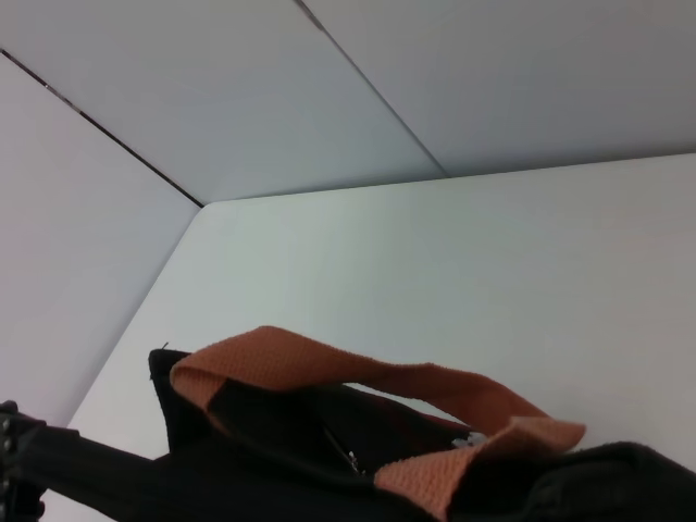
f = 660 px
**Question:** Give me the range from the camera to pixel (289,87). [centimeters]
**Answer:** 57.9 cm

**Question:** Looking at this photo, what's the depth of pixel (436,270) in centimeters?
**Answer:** 52.9 cm

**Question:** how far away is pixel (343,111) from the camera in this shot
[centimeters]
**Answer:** 58.0 cm

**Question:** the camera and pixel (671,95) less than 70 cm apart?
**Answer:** yes

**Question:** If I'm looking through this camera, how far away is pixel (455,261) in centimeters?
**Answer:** 52.0 cm

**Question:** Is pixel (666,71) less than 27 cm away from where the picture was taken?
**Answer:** no

